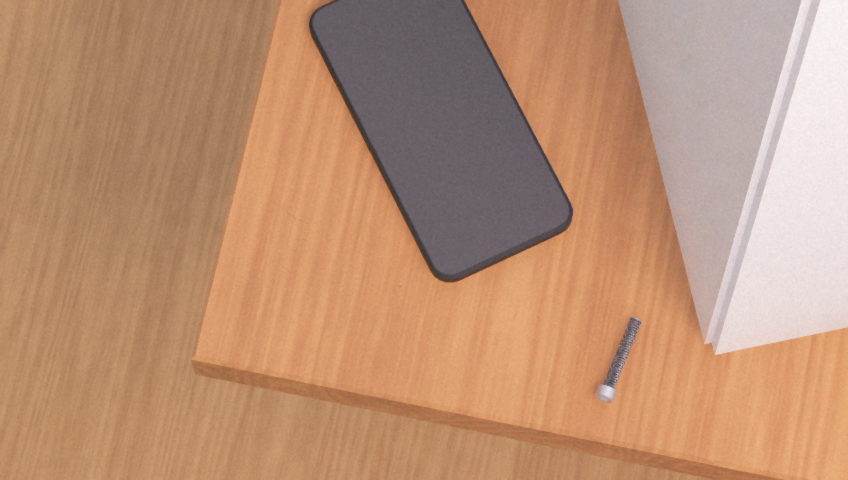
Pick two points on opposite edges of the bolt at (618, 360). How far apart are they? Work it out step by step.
Physical size ≈ 4.2 cm
Edges: (603, 400), (635, 318)
Size in pixels = √((635 - 603)² + (400 - 318)²) = 88 px
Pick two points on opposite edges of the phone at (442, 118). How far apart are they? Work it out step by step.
Physical size ≈ 7.3 cm
Edges: (372, 154), (508, 85)
Size in pixels = √((508 - 372)² + (154 - 85)²) = 153 px
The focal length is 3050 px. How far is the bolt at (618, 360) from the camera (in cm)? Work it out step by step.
Depth = focal length × physical size / size in pixels = 3050 × 4.2 / 88 = 145.6 cm
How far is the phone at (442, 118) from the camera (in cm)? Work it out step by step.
Depth = focal length × physical size / size in pixels = 3050 × 7.3 / 153 = 145.5 cm
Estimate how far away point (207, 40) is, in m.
2.21
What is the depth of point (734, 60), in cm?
117.6
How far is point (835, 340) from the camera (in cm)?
141.4
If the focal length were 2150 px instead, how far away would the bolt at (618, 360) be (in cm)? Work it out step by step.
Depth = focal length × physical size / size in pixels = 2150 × 4.2 / 88 = 102.6 cm
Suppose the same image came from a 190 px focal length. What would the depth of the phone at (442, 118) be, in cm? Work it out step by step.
Depth = focal length × physical size / size in pixels = 190 × 7.3 / 153 = 9.1 cm
